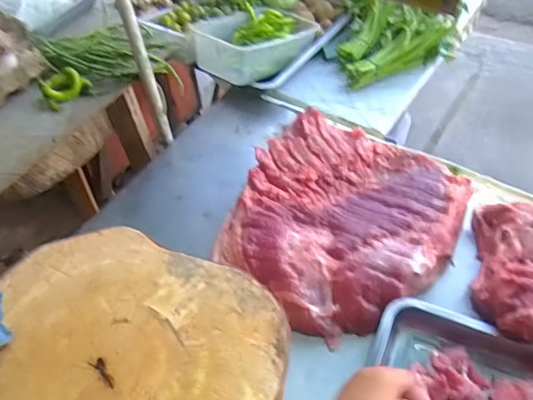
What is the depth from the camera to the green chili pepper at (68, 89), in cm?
80.4
